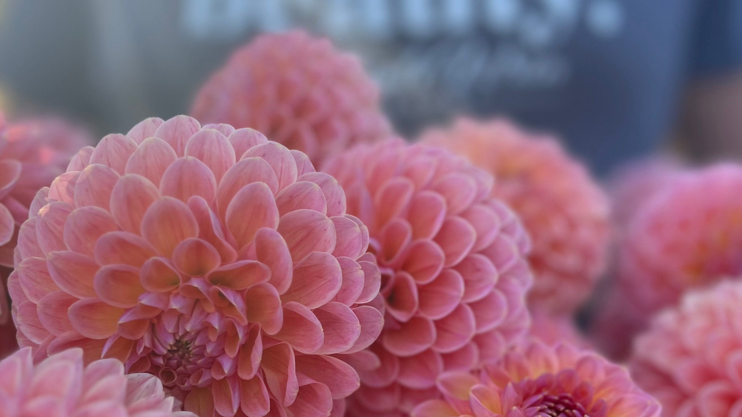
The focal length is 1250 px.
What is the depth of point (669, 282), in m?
0.539
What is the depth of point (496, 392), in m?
0.389
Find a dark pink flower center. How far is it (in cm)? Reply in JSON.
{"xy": [560, 407], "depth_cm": 38.3}
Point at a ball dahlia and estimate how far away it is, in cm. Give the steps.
Location: (205, 279)
Edges: (44, 192), (356, 374)
Span in pixels = √((356 - 44)² + (374 - 192)²) = 361 px
True span ≈ 10.3 cm
Depth = focal length · true span / span in pixels = 1250 · 10.3 / 361 = 35.7 cm
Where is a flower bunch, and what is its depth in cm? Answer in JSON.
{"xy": [280, 373], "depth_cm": 35.8}
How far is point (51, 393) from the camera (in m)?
0.331
